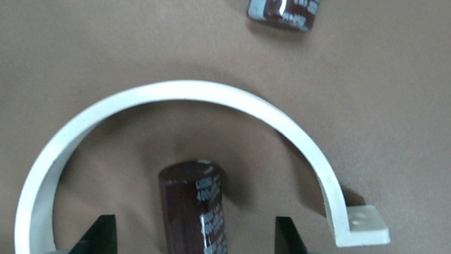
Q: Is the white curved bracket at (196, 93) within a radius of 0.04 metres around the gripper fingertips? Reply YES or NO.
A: NO
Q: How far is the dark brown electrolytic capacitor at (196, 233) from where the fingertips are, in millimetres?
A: approx. 18 millimetres
